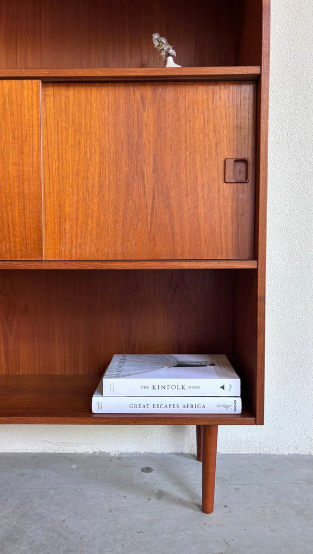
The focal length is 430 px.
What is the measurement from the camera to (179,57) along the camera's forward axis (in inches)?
47.4

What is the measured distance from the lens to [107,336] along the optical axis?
4.26 feet

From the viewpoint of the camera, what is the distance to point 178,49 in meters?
1.20

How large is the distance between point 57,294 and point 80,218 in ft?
1.30

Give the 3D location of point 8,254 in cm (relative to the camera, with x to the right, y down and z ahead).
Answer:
(-33, -5, 97)

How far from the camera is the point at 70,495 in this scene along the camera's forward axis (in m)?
1.14

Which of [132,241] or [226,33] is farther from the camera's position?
[226,33]

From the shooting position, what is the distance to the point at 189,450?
1376 millimetres

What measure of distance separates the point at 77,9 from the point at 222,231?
30.6 inches

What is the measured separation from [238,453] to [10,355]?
2.56 ft

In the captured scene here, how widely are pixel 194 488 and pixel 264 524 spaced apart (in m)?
0.21

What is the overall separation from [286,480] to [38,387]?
2.45 ft

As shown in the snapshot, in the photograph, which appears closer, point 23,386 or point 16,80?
point 16,80

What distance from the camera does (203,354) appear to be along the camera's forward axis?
4.21 ft

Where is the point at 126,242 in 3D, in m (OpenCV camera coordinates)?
(-0.07, -0.08, 0.97)

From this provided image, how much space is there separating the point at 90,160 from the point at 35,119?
0.15m

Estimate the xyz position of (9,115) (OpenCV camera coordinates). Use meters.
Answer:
(-0.32, -0.35, 0.94)

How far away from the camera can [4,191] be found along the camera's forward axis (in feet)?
3.14

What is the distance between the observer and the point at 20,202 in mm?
959

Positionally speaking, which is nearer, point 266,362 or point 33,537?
point 33,537

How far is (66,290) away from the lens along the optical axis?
51.0 inches
